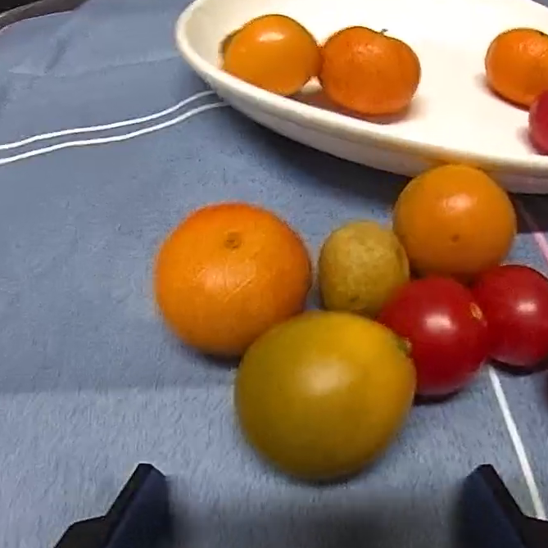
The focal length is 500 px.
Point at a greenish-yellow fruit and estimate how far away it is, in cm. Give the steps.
Position in the image: (324, 394)
Endpoints: (282, 473), (361, 315)
Apparent size = sqrt((361 - 282)**2 + (473 - 315)**2) = 177 px
Physical size ~ 3.8 cm
Distance from the camera = focal length * physical size / apparent size = 500 * 3.8 / 177 = 10.7 cm
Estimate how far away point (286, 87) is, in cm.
17.8
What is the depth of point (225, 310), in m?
0.12
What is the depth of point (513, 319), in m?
0.13
